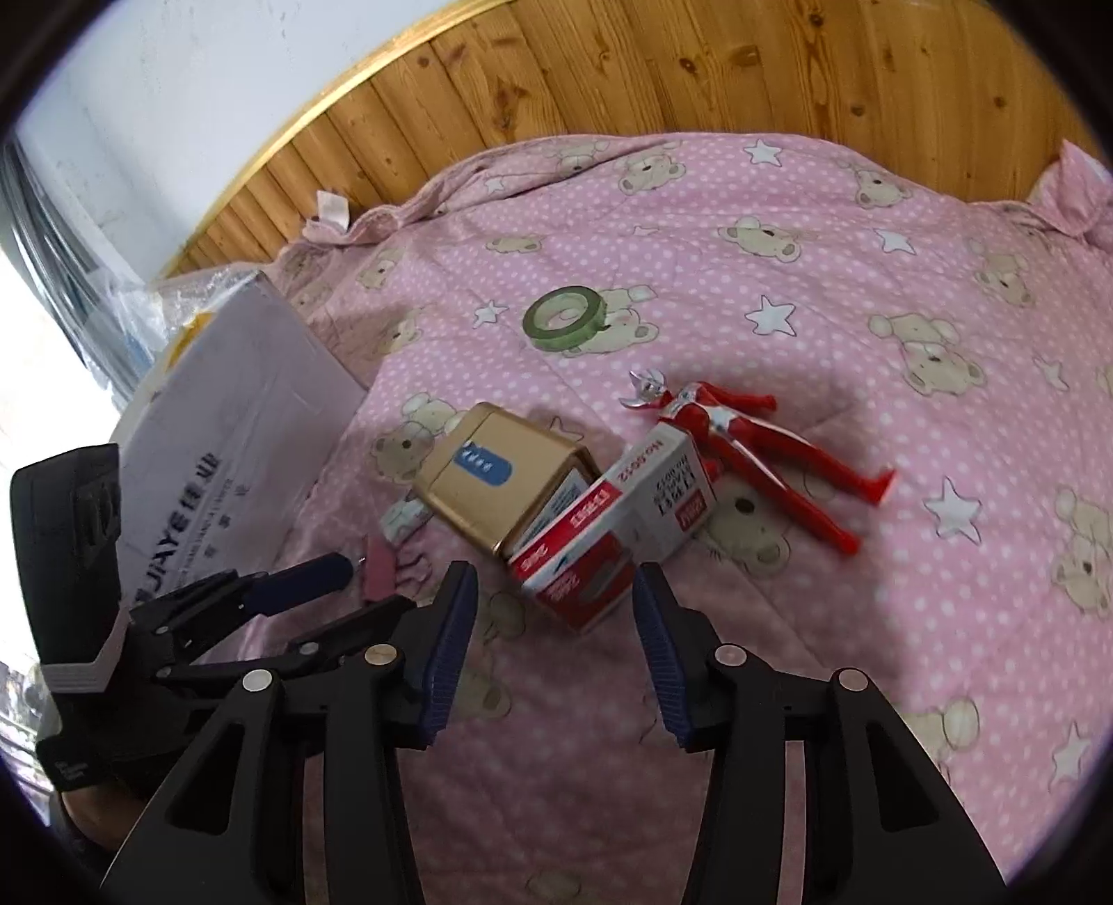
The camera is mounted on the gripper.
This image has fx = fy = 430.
Input: Width across the tape roll, please.
Output: 1.9 inches
Input: Depth-wise, the tape roll or the small gold box: which comes first?
Output: the small gold box
